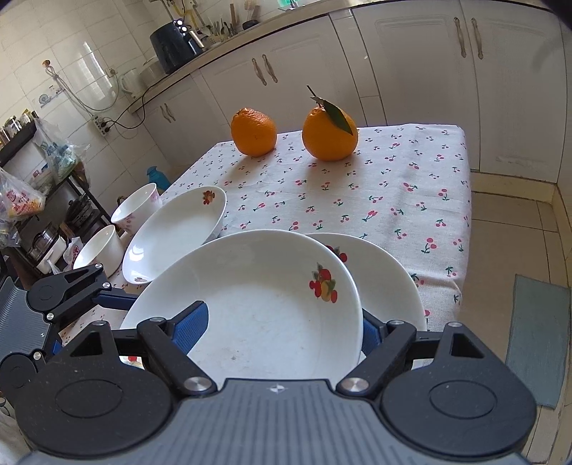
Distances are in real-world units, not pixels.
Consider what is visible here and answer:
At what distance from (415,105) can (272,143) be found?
0.677 meters

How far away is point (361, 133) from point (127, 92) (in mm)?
1871

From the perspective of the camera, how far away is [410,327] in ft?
0.279

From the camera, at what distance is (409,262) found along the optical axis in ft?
0.672

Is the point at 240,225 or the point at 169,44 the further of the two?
the point at 169,44

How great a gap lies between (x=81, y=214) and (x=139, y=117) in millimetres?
837

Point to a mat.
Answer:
(536,336)

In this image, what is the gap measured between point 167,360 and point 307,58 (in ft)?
3.567

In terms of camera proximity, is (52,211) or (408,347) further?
(52,211)

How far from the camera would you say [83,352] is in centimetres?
6.4

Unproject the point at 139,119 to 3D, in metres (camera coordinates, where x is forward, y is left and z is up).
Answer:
(1.625, 1.019, 0.932)

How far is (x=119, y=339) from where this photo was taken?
0.276 ft

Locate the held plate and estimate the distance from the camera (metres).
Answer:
[257, 300], 0.172 metres

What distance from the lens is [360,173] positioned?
12.57 inches

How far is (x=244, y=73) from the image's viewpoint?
3.339 feet

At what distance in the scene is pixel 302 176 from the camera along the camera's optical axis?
365 millimetres

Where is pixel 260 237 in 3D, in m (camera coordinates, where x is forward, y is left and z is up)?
(0.181, 0.011, 0.005)

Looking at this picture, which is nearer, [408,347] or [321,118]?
[408,347]

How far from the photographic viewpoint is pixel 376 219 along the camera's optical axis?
0.818ft
